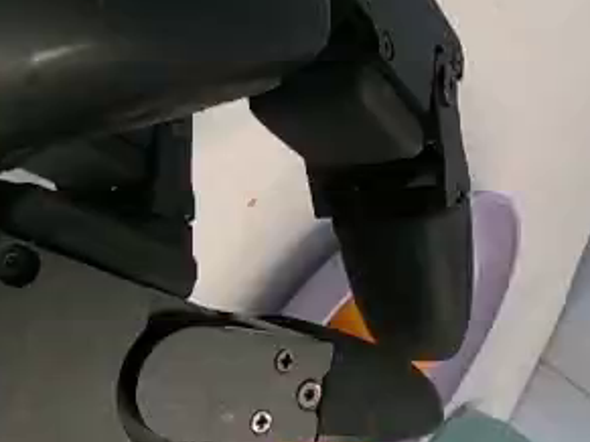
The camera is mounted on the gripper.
point (256, 185) distance from viewpoint: 0.260 m
point (228, 187) distance from viewpoint: 0.250 m
point (481, 219) distance from viewpoint: 0.368 m
point (548, 339) distance from viewpoint: 0.680 m
point (483, 292) distance from viewpoint: 0.408 m
